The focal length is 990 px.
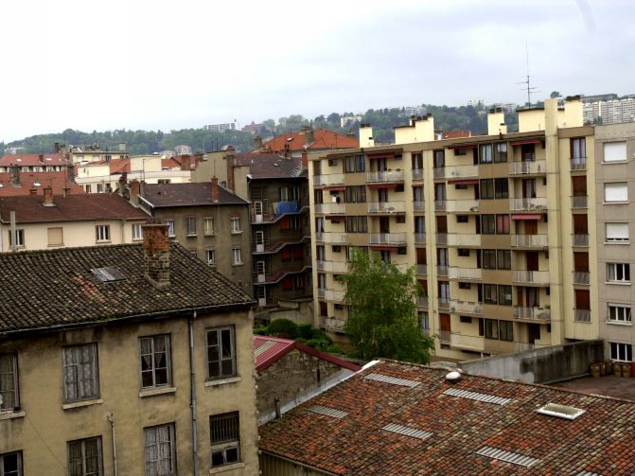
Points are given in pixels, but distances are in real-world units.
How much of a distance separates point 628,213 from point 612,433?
133ft

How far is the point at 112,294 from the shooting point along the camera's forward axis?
33364 mm

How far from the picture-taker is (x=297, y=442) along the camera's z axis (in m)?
36.8

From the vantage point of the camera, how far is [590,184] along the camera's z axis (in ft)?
233

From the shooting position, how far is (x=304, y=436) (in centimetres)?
3712

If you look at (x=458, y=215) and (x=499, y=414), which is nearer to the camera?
(x=499, y=414)

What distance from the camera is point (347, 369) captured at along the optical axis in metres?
42.0

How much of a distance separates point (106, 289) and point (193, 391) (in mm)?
4563

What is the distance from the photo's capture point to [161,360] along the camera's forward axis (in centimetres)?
3328

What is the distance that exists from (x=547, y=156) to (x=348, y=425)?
40885 millimetres

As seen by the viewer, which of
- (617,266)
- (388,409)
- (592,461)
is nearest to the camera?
(592,461)

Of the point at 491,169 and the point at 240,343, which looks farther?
the point at 491,169

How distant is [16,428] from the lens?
30474mm

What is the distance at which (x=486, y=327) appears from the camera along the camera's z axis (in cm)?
7752

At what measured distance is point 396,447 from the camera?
112 ft

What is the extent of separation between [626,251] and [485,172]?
12.9 metres

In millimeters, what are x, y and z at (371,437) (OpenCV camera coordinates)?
(1918, 7100, 35325)

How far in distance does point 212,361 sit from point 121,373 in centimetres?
333

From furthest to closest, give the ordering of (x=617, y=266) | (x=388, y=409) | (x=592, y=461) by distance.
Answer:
1. (x=617, y=266)
2. (x=388, y=409)
3. (x=592, y=461)

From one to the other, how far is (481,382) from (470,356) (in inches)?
1661

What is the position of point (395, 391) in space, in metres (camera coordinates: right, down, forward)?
(3.03, 5.99, 38.83)

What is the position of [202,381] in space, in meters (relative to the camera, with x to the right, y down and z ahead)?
(-3.91, 4.91, 33.85)
